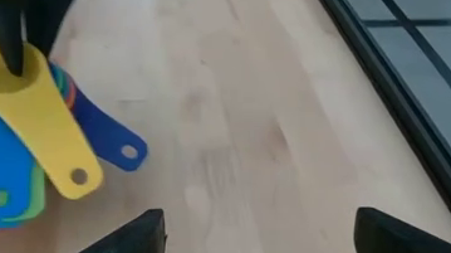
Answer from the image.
Check whether the yellow handle at (23, 97) lies right of the TCP. (Y/N)
Answer:
N
Tell me the along-axis distance from the gripper's tips to the yellow handle at (23, 97). In centimeters, please.
Answer:
14.3 cm
